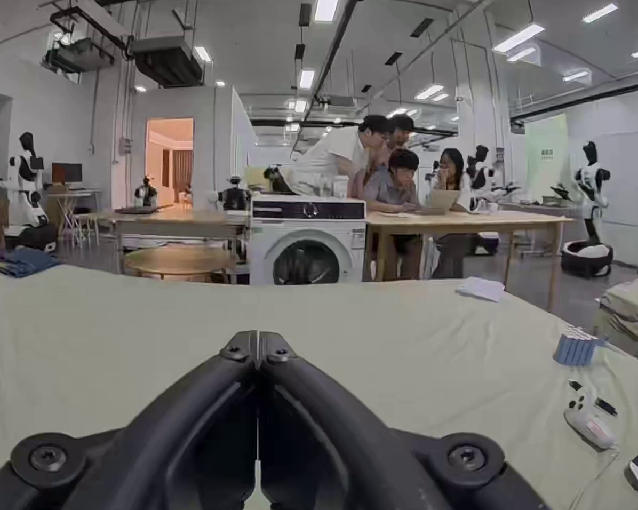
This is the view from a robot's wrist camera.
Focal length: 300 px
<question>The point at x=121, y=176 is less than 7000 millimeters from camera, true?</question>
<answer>yes</answer>
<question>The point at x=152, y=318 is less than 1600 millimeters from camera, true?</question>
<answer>yes</answer>
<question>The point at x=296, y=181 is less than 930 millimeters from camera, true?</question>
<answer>no</answer>
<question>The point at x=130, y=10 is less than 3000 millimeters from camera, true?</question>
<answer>no</answer>
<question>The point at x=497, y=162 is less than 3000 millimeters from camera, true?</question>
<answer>no</answer>
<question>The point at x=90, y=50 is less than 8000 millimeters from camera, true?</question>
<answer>yes</answer>
